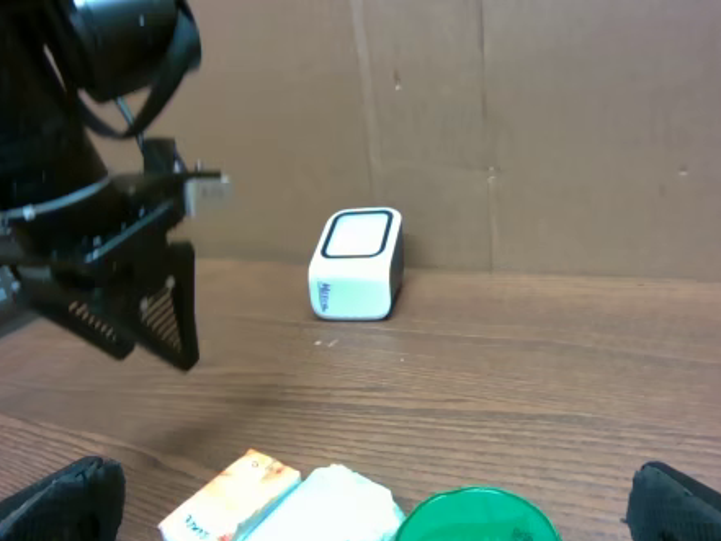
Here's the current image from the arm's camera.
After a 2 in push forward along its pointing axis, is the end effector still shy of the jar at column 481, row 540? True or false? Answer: true
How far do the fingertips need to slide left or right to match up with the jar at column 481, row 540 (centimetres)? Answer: 4.0 cm to the right
